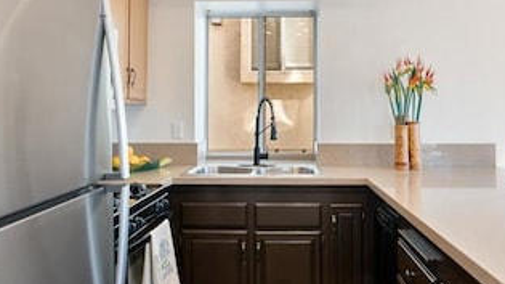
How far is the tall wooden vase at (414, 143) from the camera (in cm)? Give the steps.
Edge pixels: (413, 122), (415, 170)
True span ≈ 30.4 cm
Apparent span = √((415 - 413)² + (170 - 122)²) = 48 px
Focal length ≈ 480 px
Distance = focal length · true span / apparent span = 480 · 30.4 / 48 = 304.0 cm
